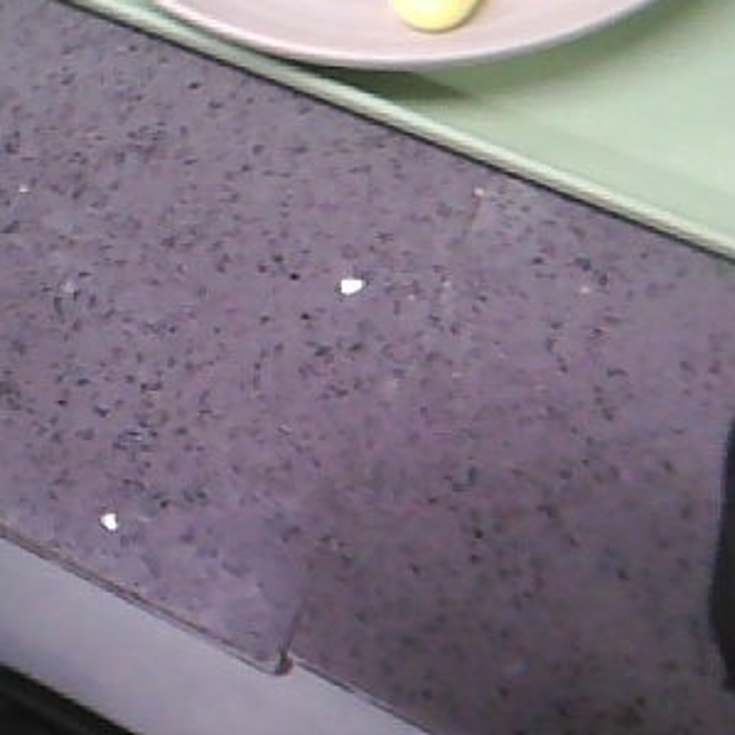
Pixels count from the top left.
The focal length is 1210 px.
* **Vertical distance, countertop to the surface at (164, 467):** 0.000 m
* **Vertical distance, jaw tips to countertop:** 0.164 m
